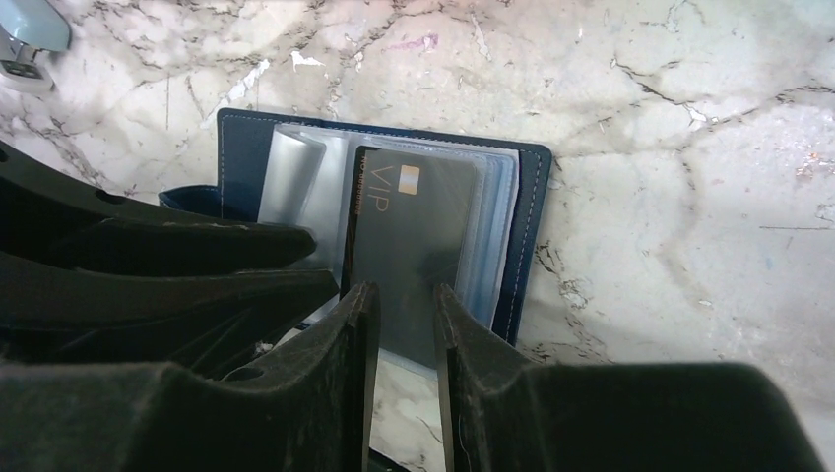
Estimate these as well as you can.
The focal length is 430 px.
After a horizontal flip of the picture, would the black VIP credit card at (413, 187) sit further to the right or left than the stapler at (32, 25)? left
Seen from the camera, which direction should I sweep my arm to get from the stapler at (32, 25) over to the black VIP credit card at (413, 187): left or right? right
